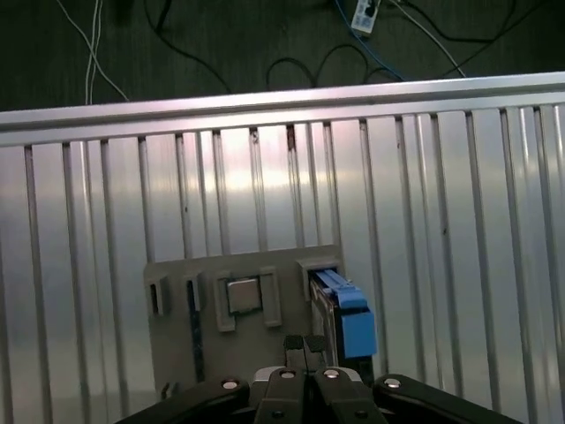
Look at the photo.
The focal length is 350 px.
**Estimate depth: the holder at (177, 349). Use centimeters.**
Approximately 36.1 cm

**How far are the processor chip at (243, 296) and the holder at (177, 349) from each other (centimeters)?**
Approximately 8.9 cm

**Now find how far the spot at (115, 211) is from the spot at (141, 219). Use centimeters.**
Approximately 2.9 cm

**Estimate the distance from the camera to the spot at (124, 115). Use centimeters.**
Approximately 37.2 cm

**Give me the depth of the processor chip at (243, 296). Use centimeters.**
Approximately 35.5 cm

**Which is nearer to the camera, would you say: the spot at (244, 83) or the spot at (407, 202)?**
The spot at (407, 202)

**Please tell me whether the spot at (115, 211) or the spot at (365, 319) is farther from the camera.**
The spot at (115, 211)

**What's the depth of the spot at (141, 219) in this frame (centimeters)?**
Approximately 37.1 cm

